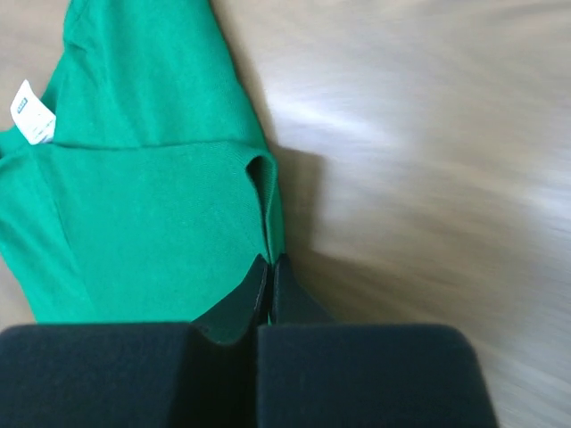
**Question:** is the green cloth @ (137, 218) sitting to the left of the fingers?
**Answer:** Yes.

**Question:** The small white neck label: move left or right to align with the gripper?
**Answer:** Right.

**Question:** With the small white neck label as the fixed target, is the green cloth @ (137, 218) moved down or up in the image?
**Answer:** Up.

